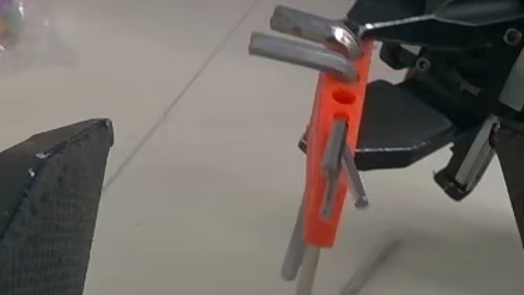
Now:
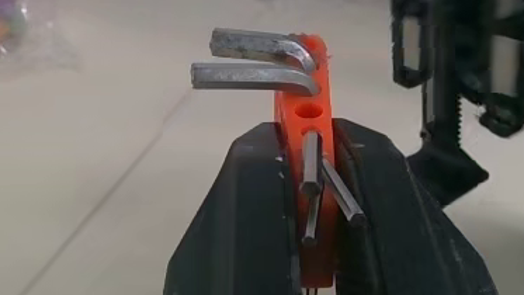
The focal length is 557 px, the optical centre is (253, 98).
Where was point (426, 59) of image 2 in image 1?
moved
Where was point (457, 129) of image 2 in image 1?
moved
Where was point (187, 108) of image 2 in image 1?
[186, 101]
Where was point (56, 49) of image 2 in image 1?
[52, 46]
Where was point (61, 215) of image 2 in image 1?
hidden
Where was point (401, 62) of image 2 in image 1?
moved
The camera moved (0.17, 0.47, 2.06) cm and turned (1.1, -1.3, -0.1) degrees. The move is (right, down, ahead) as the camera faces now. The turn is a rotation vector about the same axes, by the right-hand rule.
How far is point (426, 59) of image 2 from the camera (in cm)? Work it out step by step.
Match in image 1: it moved, so can't triangulate
Depth: about 18.5 cm
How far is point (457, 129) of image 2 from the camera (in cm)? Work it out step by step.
Match in image 1: it moved, so can't triangulate
Depth: about 18.9 cm
